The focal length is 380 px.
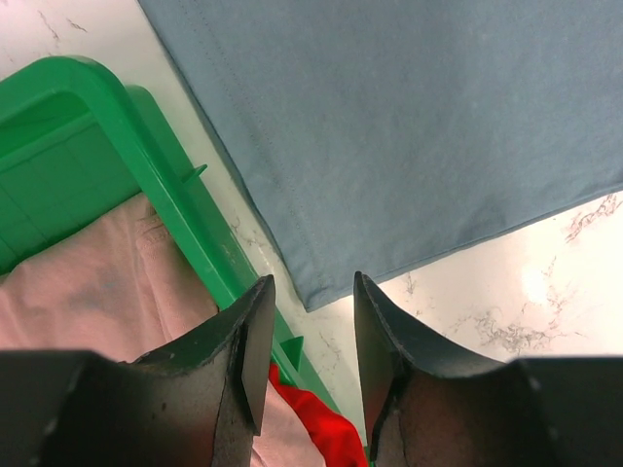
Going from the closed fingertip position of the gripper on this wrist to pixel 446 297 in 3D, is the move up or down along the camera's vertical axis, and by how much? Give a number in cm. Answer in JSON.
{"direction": "down", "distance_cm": 2.1}

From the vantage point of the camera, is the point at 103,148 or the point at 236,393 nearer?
the point at 236,393

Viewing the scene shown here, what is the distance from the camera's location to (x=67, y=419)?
32 mm

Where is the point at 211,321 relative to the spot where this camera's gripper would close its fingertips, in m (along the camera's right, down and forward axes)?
(-0.025, 0.003, -0.053)

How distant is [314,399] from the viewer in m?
0.195

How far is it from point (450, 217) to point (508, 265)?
5.2 centimetres

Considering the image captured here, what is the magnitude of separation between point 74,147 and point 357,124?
14.9cm

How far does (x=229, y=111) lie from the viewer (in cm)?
19.6

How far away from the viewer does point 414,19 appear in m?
0.174

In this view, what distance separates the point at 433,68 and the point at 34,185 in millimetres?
221

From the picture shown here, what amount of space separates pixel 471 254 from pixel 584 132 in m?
0.086

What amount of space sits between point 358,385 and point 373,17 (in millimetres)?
239

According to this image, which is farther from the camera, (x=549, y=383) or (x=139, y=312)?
(x=139, y=312)

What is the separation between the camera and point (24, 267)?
21.0 centimetres

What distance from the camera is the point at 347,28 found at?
17.7 centimetres

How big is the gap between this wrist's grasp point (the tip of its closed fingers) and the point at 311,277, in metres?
0.089

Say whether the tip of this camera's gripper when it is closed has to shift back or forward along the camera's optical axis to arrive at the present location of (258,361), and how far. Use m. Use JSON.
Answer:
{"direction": "back", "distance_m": 0.046}

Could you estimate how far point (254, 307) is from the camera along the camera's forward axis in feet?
0.350

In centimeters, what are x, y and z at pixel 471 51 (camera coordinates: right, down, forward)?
(7.3, -8.7, 17.9)

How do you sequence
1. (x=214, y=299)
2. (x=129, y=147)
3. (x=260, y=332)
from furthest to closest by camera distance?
(x=214, y=299), (x=129, y=147), (x=260, y=332)

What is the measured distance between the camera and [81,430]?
0.110 feet

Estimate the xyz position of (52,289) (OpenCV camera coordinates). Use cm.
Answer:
(-14.5, 3.0, 20.7)

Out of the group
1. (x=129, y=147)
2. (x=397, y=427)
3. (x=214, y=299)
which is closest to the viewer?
(x=397, y=427)

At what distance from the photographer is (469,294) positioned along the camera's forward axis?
0.797ft

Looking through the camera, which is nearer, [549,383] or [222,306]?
[549,383]

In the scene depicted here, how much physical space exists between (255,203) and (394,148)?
0.269 ft

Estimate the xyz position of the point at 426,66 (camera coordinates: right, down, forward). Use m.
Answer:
(0.053, -0.082, 0.183)
